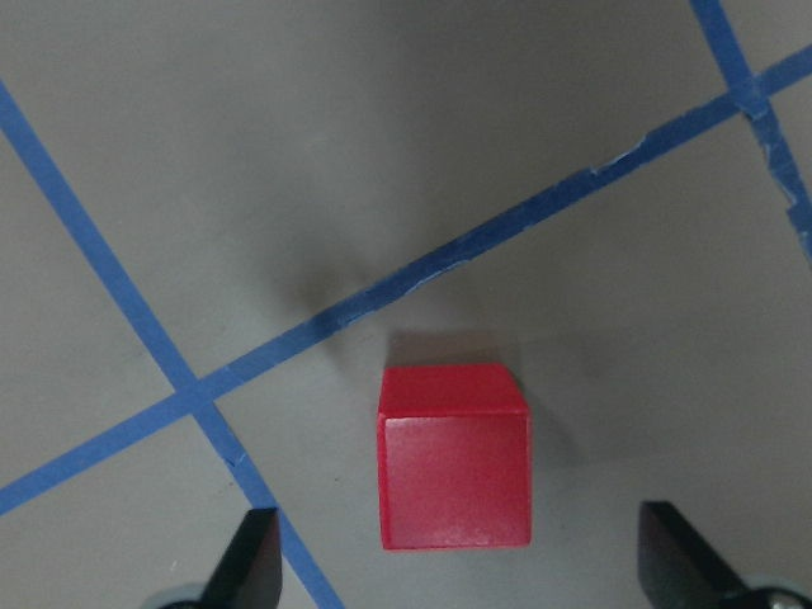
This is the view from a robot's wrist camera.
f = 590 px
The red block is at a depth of 185 millimeters.
